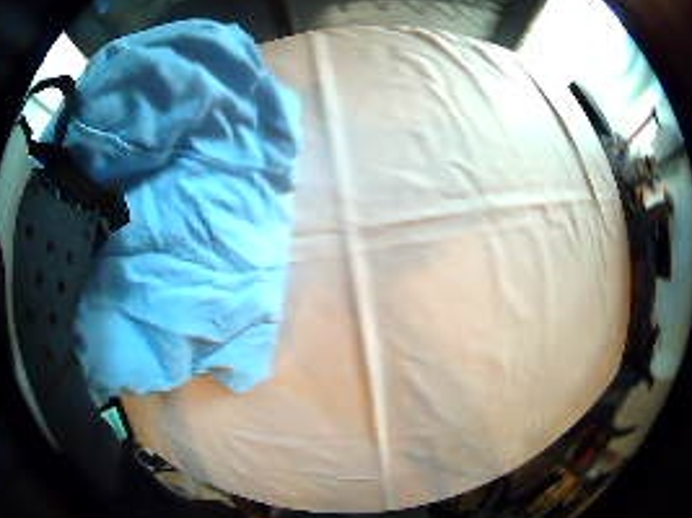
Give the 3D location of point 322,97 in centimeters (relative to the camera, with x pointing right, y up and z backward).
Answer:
(-2.8, 19.5, -19.3)

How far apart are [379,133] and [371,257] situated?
14.1 cm

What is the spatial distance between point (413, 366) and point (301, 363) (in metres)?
0.11

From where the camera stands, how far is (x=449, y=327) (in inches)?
6.92

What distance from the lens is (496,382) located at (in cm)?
15.7

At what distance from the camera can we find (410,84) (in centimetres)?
19.2

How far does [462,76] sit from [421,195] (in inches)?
8.45

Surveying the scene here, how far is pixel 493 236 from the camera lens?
0.17 metres

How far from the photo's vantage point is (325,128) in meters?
0.20

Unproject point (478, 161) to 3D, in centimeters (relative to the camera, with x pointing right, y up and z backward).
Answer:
(15.0, 10.5, -18.2)

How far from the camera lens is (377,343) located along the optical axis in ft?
0.62

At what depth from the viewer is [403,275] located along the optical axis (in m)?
0.19

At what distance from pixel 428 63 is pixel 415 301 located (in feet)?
1.06

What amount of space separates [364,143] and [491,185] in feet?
0.49

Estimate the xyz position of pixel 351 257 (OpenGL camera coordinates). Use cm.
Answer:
(0.5, 0.1, -19.7)

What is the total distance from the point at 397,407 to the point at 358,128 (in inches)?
12.10

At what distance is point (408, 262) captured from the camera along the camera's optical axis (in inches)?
7.45

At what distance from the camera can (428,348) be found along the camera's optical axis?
7.00 inches
